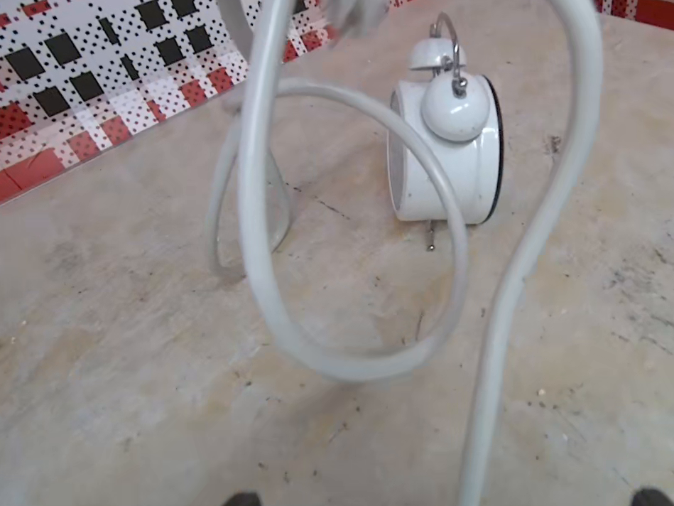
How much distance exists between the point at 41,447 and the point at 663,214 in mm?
356

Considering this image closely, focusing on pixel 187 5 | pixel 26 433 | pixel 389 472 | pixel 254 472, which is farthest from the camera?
pixel 187 5

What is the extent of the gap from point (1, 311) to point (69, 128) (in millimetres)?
216

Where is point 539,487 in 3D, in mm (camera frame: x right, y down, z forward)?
(83, 91, 185)

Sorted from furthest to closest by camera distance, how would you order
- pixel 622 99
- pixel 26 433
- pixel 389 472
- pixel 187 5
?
pixel 187 5
pixel 622 99
pixel 26 433
pixel 389 472

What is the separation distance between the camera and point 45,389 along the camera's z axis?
11.94 inches

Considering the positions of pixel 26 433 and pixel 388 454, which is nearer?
pixel 388 454

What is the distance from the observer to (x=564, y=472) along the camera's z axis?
18.5 cm

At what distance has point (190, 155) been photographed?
1.437 ft

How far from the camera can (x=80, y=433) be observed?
276 millimetres

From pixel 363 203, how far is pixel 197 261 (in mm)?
114

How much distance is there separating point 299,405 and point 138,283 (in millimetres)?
153

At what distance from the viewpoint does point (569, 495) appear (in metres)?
0.179

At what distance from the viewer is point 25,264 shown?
1.278 feet

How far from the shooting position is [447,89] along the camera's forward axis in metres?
0.227

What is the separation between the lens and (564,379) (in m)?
0.211

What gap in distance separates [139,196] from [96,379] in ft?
0.524

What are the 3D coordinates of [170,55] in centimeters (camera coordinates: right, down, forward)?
(-16.1, -18.7, 53.1)

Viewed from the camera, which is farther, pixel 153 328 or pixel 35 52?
pixel 35 52

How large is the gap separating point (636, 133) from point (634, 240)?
0.106 meters

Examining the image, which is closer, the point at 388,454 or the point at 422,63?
the point at 388,454

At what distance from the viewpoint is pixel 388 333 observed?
0.848ft

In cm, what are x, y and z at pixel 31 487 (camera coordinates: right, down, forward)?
(-13.7, 10.2, 26.3)
